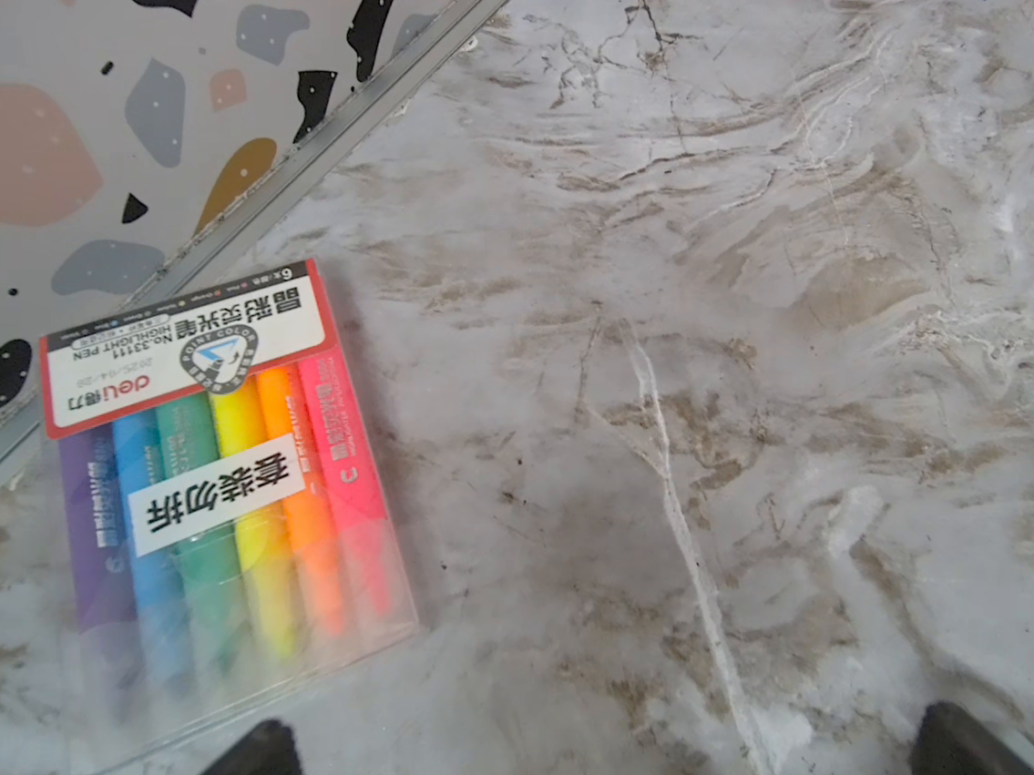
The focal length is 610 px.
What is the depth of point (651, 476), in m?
0.221
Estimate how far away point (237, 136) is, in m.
0.302
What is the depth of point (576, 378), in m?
0.234
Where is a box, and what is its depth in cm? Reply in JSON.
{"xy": [231, 543], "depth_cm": 19.0}
